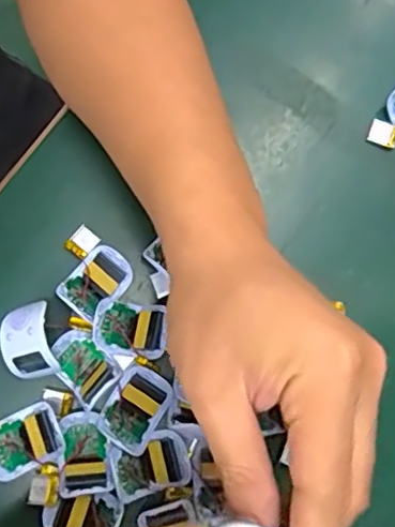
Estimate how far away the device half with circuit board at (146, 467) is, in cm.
33.7
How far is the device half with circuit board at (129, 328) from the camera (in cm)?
35.5
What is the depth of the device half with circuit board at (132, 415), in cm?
34.5
